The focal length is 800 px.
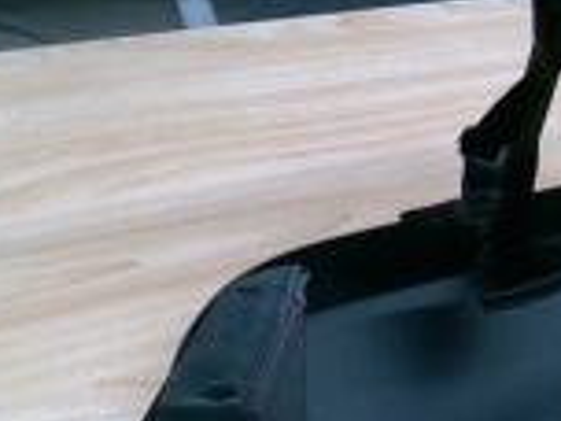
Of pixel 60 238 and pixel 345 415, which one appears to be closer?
pixel 345 415

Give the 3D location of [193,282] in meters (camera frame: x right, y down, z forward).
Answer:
(-0.035, 0.030, 0.338)

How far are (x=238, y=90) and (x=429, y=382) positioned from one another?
0.682 feet

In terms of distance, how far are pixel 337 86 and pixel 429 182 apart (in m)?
0.088

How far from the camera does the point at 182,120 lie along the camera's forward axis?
1.379 ft

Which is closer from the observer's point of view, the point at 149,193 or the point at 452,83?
the point at 149,193

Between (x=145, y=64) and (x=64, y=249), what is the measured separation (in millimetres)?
142

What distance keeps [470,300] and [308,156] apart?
0.384 feet

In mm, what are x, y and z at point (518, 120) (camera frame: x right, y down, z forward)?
(78, -29, 257)

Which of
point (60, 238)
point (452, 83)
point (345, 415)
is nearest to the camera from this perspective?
point (345, 415)

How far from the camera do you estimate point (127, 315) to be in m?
0.324

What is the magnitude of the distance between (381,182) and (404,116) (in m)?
0.058

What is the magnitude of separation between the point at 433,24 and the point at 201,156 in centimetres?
19.0

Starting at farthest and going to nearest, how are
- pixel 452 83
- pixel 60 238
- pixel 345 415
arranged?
pixel 452 83, pixel 60 238, pixel 345 415

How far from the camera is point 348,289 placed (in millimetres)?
326

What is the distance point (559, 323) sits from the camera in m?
0.318

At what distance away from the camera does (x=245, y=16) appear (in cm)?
173.8

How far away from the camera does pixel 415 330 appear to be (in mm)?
316

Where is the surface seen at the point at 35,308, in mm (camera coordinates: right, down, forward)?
(-95, 39, 327)

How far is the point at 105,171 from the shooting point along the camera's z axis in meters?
0.388

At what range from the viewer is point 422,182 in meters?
0.388

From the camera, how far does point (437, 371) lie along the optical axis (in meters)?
0.300
